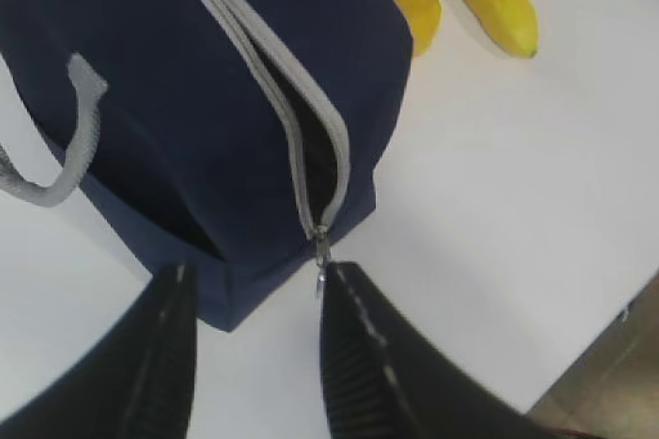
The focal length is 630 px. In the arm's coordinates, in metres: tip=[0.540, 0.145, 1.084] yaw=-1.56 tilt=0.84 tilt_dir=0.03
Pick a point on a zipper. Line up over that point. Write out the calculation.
Zipper: pixel (240, 21)
Going straight down, the gripper lands at: (257, 416)
Gap right in the image: about -0.008 m
Gap up in the image: about 0.126 m
Image right, in the arm's axes = (cos(yaw), sin(yaw)) = (cos(-1.56), sin(-1.56)) = (0.011, -1.000)
Image up, in the arm's axes = (-sin(yaw), cos(yaw)) = (1.000, 0.011)
Move = gap right * image right + gap up * image up = -0.008 * (0.011, -1.000) + 0.126 * (1.000, 0.011) = (0.126, 0.009) m
Target = tip + move = (0.540, 0.145) + (0.126, 0.009) = (0.666, 0.154) m
Length of the move = sqrt(0.126^2 + 0.009^2) = 0.126 m
Lined up before moving (within 0.02 m)? 0.126 >= 0.02, so no
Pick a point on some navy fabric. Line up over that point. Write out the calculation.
Navy fabric: pixel (188, 178)
Going straight down, the gripper lands at: (257, 416)
Gap right in the image: about -0.026 m
Gap up in the image: about 0.067 m
Image right, in the arm's axes = (cos(yaw), sin(yaw)) = (cos(-1.56), sin(-1.56)) = (0.011, -1.000)
Image up, in the arm's axes = (-sin(yaw), cos(yaw)) = (1.000, 0.011)
Move = gap right * image right + gap up * image up = -0.026 * (0.011, -1.000) + 0.067 * (1.000, 0.011) = (0.067, 0.027) m
Target = tip + move = (0.540, 0.145) + (0.067, 0.027) = (0.607, 0.172) m
Length of the move = sqrt(0.067^2 + 0.027^2) = 0.072 m
Lined up before moving (within 0.02 m)? 0.072 >= 0.02, so no
